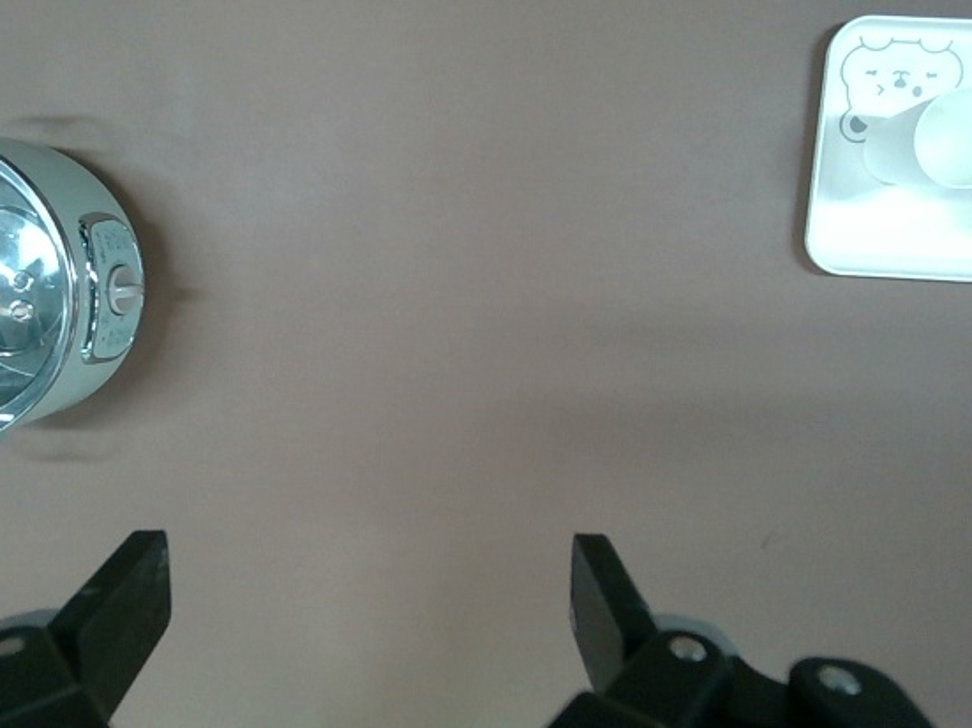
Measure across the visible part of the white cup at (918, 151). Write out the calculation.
True size ≈ 6.1 cm
Opposite edges: (918, 104), (918, 184)
Size in the image = 184 - 104 = 80 px
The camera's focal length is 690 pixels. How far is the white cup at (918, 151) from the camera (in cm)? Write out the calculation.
Distance from the camera = focal length × true size / size in the image = 690 × 6.1 / 80 = 52.6 cm
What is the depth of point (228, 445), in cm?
65.2
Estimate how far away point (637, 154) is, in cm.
60.6
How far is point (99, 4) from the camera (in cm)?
61.0
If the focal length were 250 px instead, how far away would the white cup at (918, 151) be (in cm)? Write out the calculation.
Distance from the camera = focal length × true size / size in the image = 250 × 6.1 / 80 = 19.1 cm
